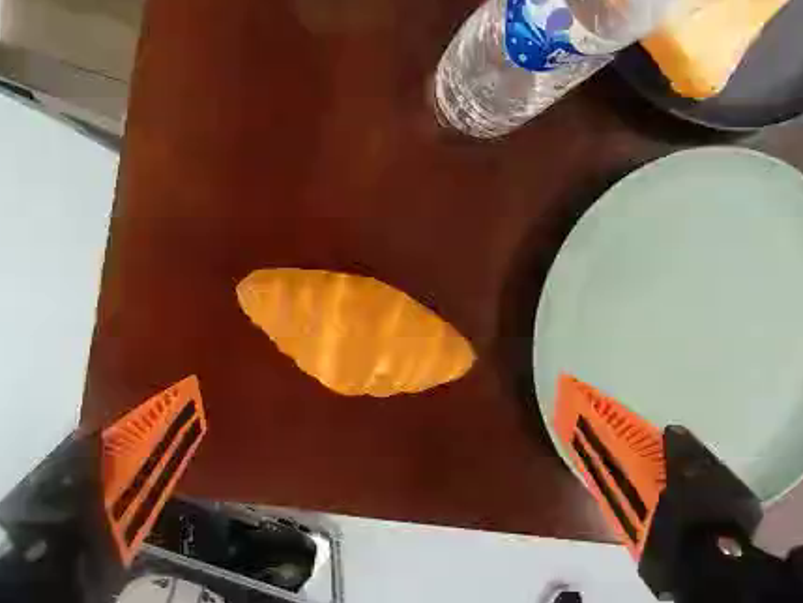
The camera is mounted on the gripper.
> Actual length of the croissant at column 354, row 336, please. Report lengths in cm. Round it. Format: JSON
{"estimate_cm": 12}
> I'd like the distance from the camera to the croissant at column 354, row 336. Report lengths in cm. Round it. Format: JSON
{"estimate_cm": 24}
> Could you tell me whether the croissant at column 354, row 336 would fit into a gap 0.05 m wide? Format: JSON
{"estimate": false}
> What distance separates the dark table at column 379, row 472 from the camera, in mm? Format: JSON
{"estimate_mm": 293}
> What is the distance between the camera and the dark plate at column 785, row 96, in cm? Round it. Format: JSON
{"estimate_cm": 30}
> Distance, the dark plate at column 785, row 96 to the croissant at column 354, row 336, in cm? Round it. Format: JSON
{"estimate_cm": 34}
